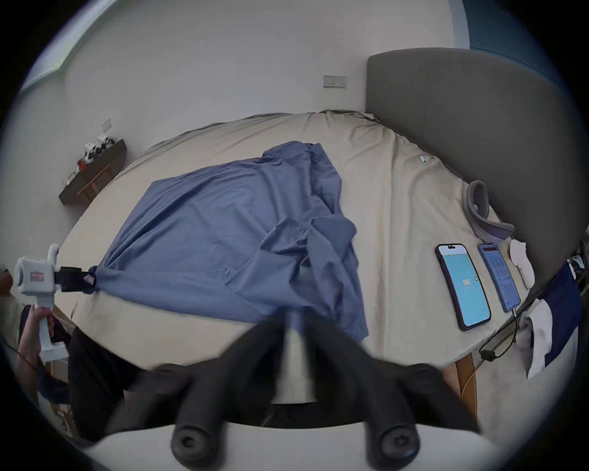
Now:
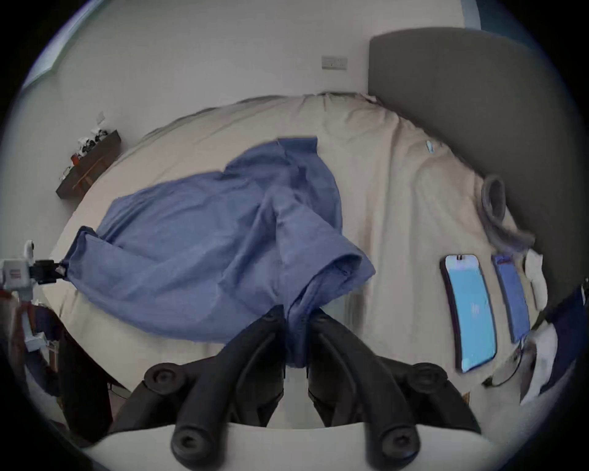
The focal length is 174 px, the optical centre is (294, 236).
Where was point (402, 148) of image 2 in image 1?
[399, 162]
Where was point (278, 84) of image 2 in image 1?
[282, 101]
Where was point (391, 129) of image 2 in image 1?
[390, 145]
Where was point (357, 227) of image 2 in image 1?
[370, 225]
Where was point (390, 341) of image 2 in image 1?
[405, 304]
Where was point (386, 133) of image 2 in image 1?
[386, 149]
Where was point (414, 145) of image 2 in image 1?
[409, 159]
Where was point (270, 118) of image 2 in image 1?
[280, 135]
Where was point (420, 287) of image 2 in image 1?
[421, 267]
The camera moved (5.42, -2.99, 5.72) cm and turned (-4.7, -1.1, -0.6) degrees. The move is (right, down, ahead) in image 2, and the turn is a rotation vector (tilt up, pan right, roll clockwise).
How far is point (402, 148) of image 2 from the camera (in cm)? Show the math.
Match in image 1: (399, 162)
Lens distortion: too large to triangulate
Estimated depth ≈ 37.4 cm
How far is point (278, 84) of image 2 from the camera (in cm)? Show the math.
Match in image 1: (282, 101)
Lens distortion: too large to triangulate
Estimated depth ≈ 91.8 cm
